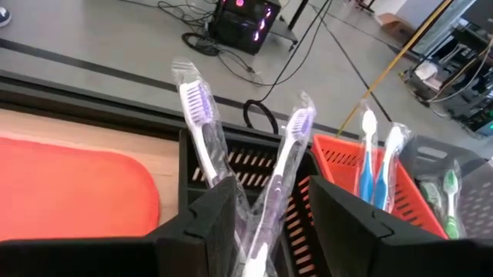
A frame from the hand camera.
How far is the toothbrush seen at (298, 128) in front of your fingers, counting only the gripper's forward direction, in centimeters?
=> About 9.4 centimeters
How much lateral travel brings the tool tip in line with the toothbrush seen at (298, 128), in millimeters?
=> 29 millimeters right
